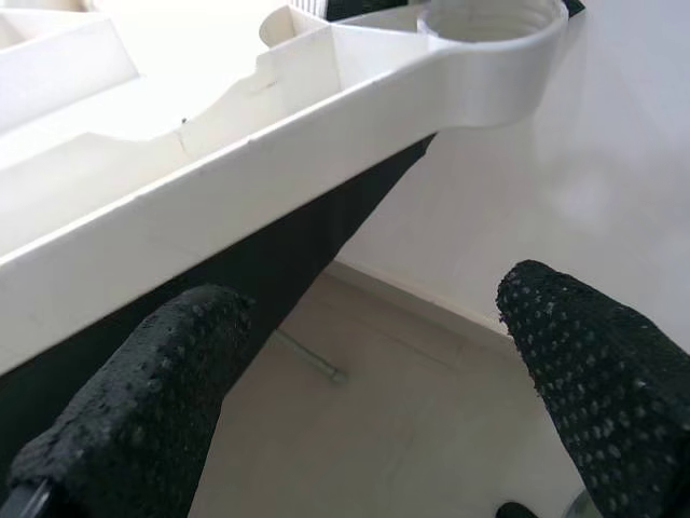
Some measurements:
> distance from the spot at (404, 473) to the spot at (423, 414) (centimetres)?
11.0 centimetres
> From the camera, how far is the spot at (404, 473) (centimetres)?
79.9 centimetres
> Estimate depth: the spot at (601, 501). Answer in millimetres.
69 millimetres
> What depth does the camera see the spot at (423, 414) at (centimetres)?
84.8 centimetres
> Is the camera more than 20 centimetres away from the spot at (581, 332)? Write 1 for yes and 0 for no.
0
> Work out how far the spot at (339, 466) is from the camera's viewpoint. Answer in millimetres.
807 millimetres
